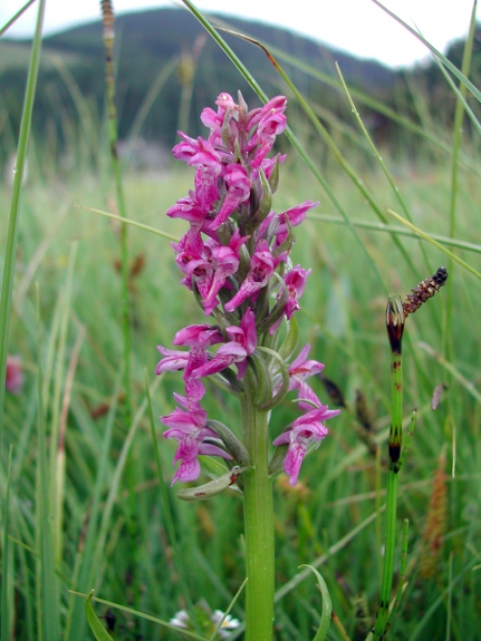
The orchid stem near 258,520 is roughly 0.3 inches across.
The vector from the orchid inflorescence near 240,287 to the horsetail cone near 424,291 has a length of 1.8 inches.
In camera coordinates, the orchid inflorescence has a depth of 8.1 inches.
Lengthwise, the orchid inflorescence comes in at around 3.7 inches.
